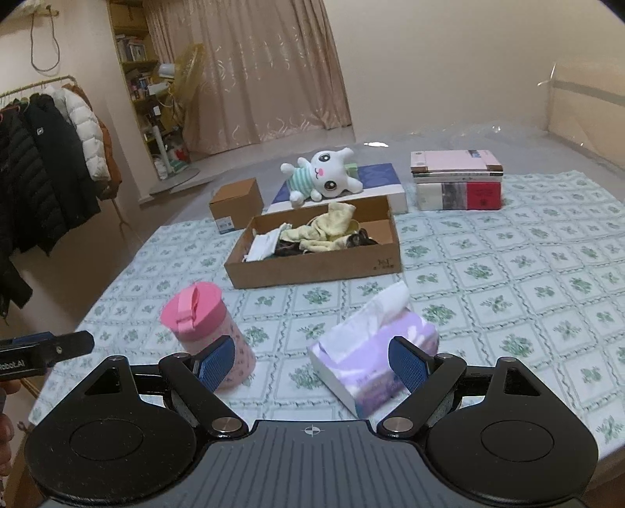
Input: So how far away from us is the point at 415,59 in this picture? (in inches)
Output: 44.1in
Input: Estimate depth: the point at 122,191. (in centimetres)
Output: 158.7cm
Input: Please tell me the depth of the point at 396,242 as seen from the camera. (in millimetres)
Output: 485mm
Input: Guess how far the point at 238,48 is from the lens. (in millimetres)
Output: 1709mm
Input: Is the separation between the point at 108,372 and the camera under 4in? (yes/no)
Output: yes
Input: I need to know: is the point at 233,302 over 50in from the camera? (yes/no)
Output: no
